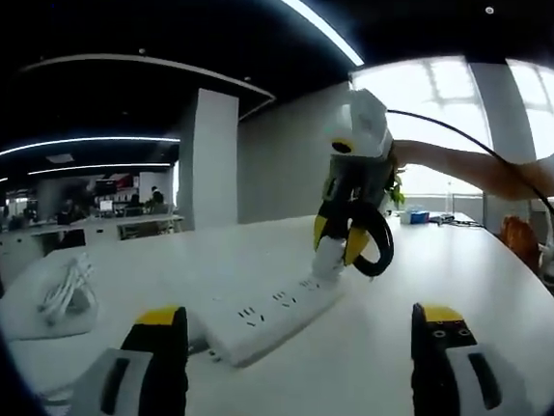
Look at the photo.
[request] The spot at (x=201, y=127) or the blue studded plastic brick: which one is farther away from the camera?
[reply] no blue studded plastic brick visible
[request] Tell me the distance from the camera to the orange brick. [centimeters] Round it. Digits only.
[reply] no orange brick in this image
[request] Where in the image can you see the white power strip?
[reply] (x=266, y=314)
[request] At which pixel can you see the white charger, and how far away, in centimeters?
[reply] (x=330, y=259), 24 cm
